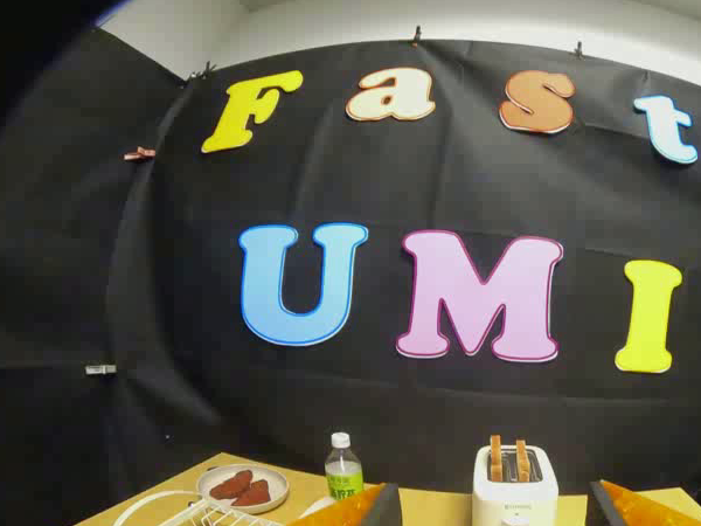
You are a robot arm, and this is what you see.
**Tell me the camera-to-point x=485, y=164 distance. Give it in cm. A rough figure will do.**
about 84 centimeters

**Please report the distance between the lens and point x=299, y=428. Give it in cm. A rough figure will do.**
about 81 centimeters

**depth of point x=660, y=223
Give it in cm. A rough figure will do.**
about 70 centimeters

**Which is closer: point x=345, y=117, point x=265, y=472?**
point x=265, y=472

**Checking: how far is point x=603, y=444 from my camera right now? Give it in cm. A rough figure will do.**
about 61 centimeters

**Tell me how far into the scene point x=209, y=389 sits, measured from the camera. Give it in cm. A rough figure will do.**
about 90 centimeters

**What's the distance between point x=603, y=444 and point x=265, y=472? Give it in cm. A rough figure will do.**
about 77 centimeters

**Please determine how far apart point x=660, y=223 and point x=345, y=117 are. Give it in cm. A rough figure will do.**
about 87 centimeters

